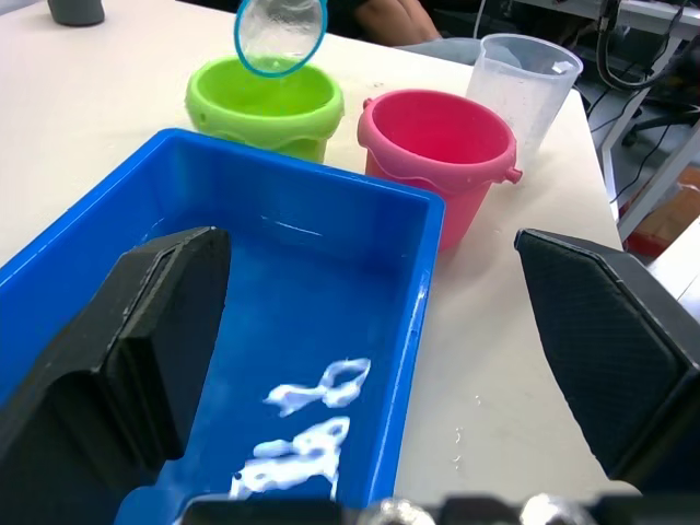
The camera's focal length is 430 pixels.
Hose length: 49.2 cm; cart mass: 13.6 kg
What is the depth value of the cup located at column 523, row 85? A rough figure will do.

368 mm

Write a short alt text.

A gripper's view of a blue tray on a pale table, with colorful plastic containers behind it.

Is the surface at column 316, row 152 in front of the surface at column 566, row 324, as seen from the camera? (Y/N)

N

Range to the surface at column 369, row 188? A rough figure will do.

277 mm

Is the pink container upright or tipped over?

The pink container is standing upright.

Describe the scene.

A blue tray with some white and translucent items in it sits on a pale table, seen between two dark gripper fingers. Behind it are a green bucket, a pink bucket and a clear plastic cup, with a blue-rimmed clear container above the green one. Cables and furniture are visible in the background.

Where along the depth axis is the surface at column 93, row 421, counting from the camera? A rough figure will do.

58 mm

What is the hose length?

49.2 cm

